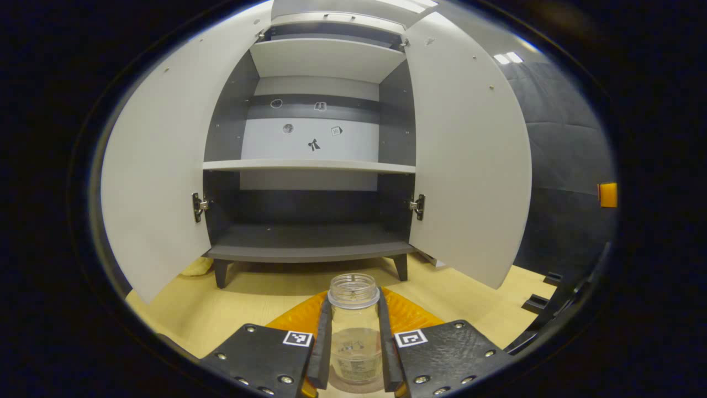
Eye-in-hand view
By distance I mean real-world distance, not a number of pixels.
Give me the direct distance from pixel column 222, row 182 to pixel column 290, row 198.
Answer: 9.5 in
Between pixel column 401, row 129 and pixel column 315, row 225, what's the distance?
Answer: 17.1 in
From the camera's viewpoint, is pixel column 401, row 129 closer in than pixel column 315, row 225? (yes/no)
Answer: yes
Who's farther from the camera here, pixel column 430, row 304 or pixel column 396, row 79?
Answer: pixel column 396, row 79
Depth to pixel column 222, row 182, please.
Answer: 14.9 in
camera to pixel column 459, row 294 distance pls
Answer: 14.6 in
